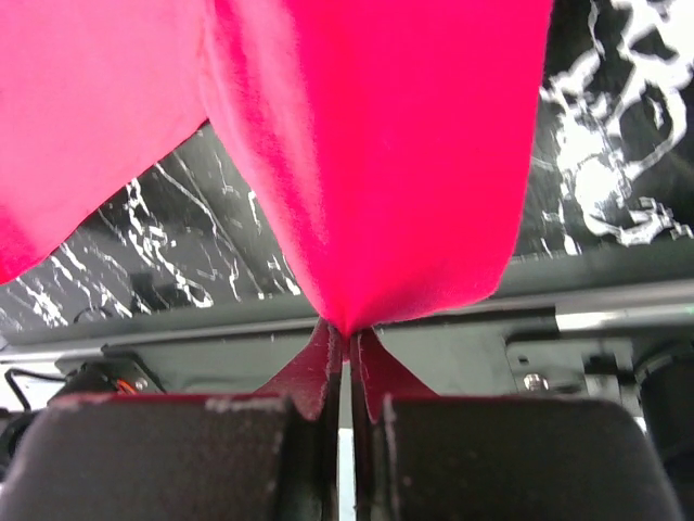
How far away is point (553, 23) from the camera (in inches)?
6.67

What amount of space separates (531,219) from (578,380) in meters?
0.114

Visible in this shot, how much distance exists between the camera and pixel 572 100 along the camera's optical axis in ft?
0.601

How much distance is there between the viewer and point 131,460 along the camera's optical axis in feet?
0.102

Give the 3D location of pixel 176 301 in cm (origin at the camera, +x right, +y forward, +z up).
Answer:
(-16.4, 39.5, -3.4)

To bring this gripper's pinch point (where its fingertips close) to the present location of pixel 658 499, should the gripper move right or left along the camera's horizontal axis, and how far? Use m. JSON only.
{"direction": "right", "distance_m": 0.023}

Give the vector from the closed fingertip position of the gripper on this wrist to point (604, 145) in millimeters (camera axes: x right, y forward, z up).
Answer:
(116, 40, 73)

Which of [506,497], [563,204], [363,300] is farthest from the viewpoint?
[563,204]

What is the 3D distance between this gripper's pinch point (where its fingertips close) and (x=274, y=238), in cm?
16.4

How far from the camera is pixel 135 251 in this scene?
0.372m

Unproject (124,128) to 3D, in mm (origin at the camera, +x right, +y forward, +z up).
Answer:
(-155, 287, 93)

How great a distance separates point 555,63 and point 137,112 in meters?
0.247

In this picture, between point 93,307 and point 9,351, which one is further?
point 9,351

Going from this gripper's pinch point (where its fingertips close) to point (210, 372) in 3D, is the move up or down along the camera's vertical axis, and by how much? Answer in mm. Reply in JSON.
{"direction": "down", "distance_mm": 94}

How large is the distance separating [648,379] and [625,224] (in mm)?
87

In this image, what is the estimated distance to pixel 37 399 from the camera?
2.209ft

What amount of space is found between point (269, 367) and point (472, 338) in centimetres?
20.0

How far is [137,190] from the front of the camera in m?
0.324

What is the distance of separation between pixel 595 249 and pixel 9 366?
33.61 inches

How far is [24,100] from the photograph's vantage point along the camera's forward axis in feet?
0.999

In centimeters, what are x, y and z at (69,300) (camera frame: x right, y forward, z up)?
(-31.9, 47.6, -4.0)

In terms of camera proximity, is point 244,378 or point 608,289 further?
point 244,378

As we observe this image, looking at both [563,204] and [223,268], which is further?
[223,268]

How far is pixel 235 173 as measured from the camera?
0.910 feet

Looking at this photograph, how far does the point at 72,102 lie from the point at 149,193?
7.7cm

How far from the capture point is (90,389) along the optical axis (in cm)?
51.2

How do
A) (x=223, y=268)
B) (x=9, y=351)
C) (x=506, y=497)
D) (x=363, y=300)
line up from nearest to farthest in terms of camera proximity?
(x=506, y=497) < (x=363, y=300) < (x=223, y=268) < (x=9, y=351)
